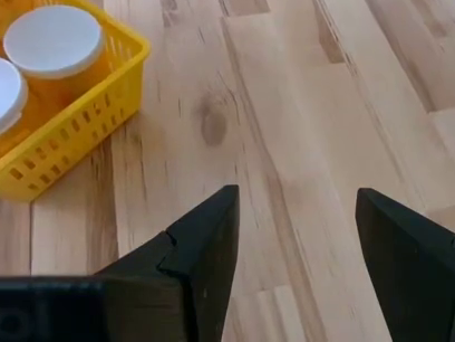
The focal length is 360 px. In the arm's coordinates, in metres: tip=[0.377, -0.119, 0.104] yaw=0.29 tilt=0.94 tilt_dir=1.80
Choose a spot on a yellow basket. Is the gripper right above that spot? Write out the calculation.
Yellow basket: at (40, 159)
Spot straight below the gripper: (274, 286)
Gap right in the image ≈ -0.121 m
Gap up in the image ≈ 0.049 m
Image right, in the arm's axes = (cos(yaw), sin(yaw)) = (cos(0.29), sin(0.29)) = (0.958, 0.286)
Image up, in the arm's axes = (-sin(yaw), cos(yaw)) = (-0.286, 0.958)
Move = gap right * image right + gap up * image up = -0.121 * (0.958, 0.286) + 0.049 * (-0.286, 0.958) = (-0.130, 0.012) m
Goal = tip + move = (0.377, -0.119) + (-0.130, 0.012) = (0.247, -0.107) m
Length of the move = sqrt((-0.130)^2 + 0.012^2) = 0.131 m
Lined up (within 0.02 m)? 0.131 >= 0.02, so no
